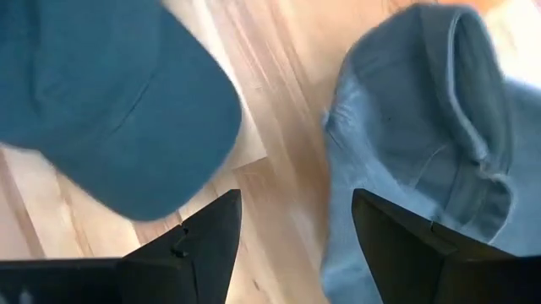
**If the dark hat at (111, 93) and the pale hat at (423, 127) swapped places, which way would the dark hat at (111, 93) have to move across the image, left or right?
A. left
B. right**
B.

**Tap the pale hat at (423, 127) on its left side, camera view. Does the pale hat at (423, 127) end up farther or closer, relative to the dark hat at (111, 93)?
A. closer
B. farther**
B.

